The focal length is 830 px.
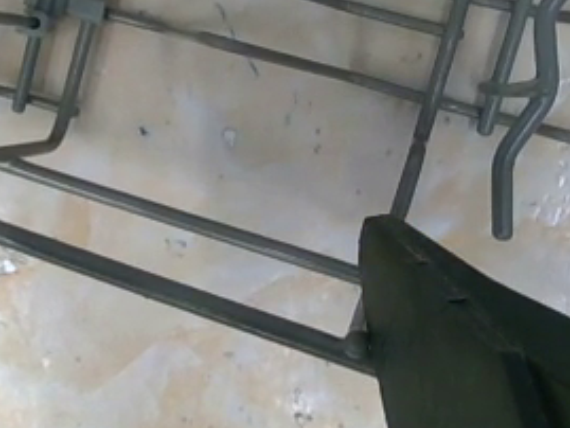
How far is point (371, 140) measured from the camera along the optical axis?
230 mm

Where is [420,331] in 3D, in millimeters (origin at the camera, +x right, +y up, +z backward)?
(18, -16, -117)

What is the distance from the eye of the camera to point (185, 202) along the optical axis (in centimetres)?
24.1

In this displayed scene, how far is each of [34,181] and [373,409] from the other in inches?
4.66

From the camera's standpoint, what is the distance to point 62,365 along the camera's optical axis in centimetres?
25.4

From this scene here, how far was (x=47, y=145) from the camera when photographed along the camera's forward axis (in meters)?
0.244

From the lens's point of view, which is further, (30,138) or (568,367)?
(30,138)

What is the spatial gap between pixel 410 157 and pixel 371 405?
69mm

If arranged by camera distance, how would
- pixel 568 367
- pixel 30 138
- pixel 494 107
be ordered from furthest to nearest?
pixel 30 138, pixel 494 107, pixel 568 367

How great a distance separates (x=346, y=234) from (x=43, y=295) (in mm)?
94

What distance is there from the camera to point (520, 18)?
0.219 metres

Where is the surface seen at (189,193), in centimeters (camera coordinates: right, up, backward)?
(-2.8, 0.6, -24.0)

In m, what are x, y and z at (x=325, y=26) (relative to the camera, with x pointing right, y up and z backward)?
(0.011, 0.052, -0.227)

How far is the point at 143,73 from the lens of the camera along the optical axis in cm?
23.8

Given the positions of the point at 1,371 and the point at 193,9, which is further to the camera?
the point at 1,371

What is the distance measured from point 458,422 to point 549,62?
140mm

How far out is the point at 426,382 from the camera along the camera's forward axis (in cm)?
11.5

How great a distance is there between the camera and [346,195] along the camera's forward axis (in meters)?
0.233

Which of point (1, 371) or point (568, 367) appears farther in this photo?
point (1, 371)

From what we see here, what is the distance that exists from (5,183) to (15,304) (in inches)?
1.48

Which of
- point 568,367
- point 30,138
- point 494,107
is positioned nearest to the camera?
point 568,367

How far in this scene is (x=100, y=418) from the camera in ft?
0.833

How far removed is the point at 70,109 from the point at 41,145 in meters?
0.015
